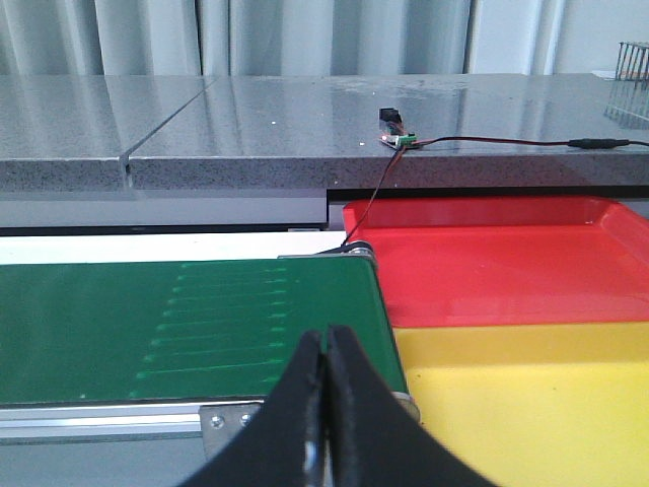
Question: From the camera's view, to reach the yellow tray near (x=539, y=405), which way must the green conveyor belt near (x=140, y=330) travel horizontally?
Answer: Right

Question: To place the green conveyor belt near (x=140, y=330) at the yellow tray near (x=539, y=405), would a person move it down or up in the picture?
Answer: Down

